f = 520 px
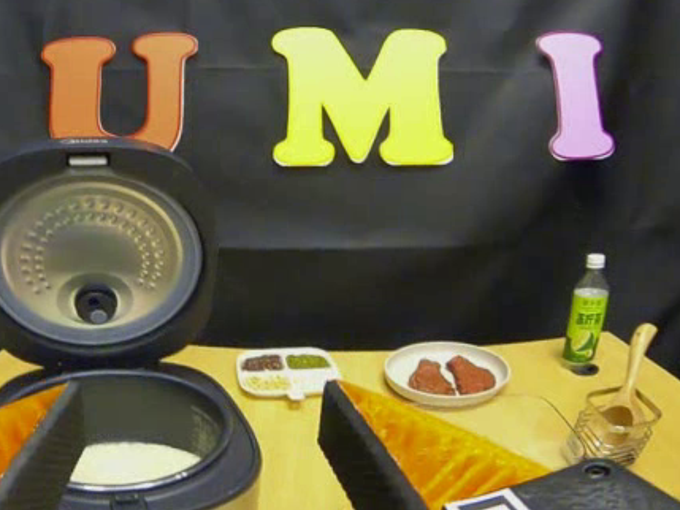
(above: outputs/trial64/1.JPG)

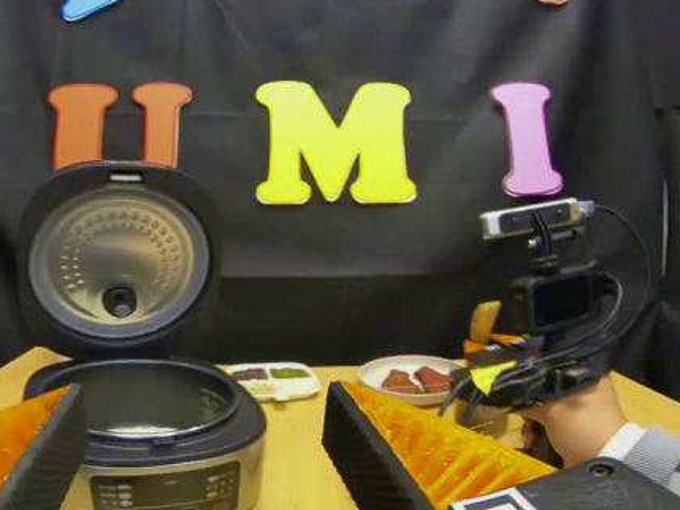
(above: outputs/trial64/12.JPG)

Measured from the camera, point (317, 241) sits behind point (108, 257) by 20.2 inches.
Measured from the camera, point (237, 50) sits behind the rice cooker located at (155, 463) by 23.8 inches.
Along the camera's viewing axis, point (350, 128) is 40.0 inches out.
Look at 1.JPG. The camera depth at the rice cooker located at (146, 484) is 11.7 inches.
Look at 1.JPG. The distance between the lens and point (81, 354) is 16.8 inches.
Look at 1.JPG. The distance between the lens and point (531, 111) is 35.1 inches.
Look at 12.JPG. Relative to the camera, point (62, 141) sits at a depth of 34.9 inches.
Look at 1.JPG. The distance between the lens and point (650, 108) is 34.2 inches.
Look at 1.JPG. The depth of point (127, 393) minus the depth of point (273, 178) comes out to -16.9 inches.
